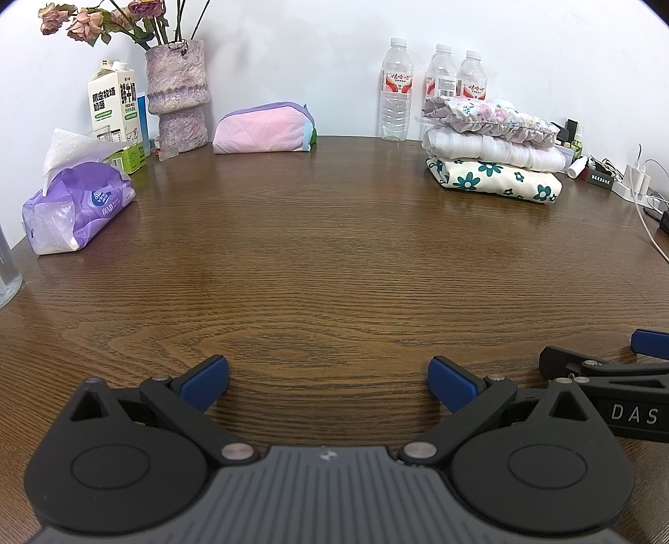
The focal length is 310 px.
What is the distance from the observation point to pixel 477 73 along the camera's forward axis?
474 mm

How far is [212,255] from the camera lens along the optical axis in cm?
24.4

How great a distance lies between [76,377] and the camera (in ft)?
0.464

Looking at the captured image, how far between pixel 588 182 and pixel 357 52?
22.95 inches

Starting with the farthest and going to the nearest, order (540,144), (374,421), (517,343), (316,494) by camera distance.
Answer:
(540,144) > (517,343) > (374,421) > (316,494)

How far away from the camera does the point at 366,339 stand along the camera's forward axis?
0.576 feet

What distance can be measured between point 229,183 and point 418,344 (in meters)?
0.324

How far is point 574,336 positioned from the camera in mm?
169

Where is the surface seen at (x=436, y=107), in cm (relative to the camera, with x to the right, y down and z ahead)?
(13.0, -21.7, 32.6)

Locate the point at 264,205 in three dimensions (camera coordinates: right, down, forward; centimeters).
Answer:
(-7.0, -8.3, 32.1)

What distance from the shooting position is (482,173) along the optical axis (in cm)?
33.1

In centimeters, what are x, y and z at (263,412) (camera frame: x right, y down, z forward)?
(-3.2, 6.1, 13.8)

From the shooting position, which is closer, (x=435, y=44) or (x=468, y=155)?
(x=468, y=155)

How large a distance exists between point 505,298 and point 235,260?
206 mm

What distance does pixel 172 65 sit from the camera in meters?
0.434

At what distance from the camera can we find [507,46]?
0.440 metres

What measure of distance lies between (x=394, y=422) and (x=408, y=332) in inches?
2.37

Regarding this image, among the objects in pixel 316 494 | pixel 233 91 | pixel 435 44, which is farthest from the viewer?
pixel 233 91

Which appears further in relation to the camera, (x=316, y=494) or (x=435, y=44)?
(x=435, y=44)

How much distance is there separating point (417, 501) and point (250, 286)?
186 millimetres

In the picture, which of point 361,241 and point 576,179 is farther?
point 576,179

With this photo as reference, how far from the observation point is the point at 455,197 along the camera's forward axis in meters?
0.345

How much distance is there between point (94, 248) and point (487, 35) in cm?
76.9
